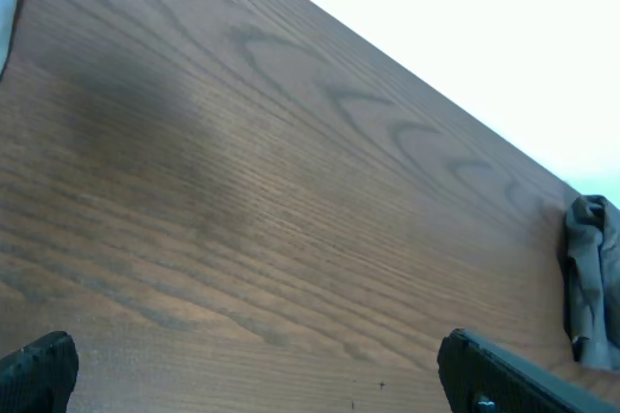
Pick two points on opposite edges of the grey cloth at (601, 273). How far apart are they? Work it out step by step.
Actual size ≈ 25.6 cm
Edge pixels: (601, 196), (601, 368)
Size in the image = 368 − 196 = 172 px
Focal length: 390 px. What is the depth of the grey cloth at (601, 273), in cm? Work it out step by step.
Depth = focal length × actual size / size in the image = 390 × 25.6 / 172 = 58.0 cm
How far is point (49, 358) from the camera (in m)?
0.084
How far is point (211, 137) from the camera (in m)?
0.309
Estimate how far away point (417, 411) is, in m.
0.364
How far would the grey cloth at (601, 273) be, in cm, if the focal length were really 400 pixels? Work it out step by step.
Depth = focal length × actual size / size in the image = 400 × 25.6 / 172 = 59.5 cm
